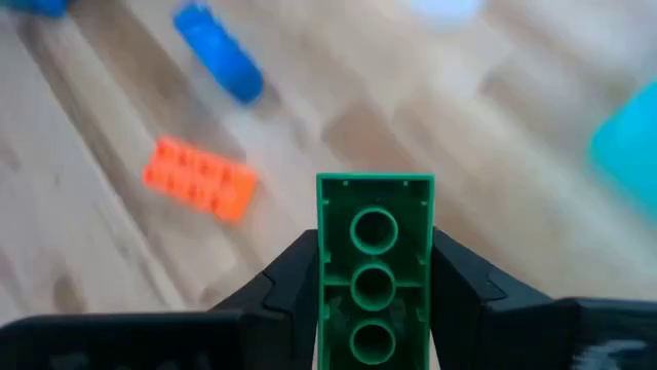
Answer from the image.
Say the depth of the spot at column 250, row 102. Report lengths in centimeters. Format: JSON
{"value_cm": 22.5}
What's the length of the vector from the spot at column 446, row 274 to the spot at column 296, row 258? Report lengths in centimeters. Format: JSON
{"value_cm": 3.6}
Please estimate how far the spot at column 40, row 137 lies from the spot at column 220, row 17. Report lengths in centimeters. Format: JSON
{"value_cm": 16.2}
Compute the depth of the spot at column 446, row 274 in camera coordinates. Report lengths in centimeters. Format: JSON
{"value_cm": 7.6}
